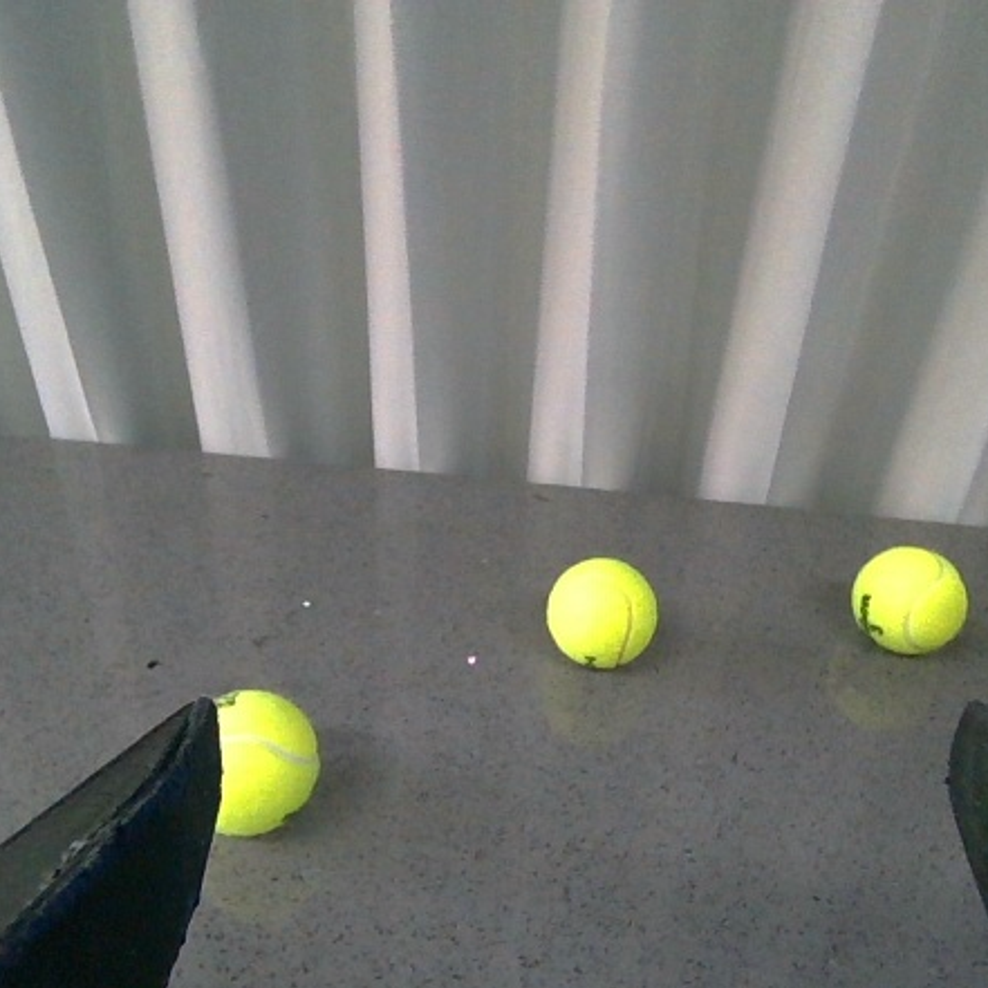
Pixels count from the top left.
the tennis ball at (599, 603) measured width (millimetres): 64
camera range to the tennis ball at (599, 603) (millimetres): 525
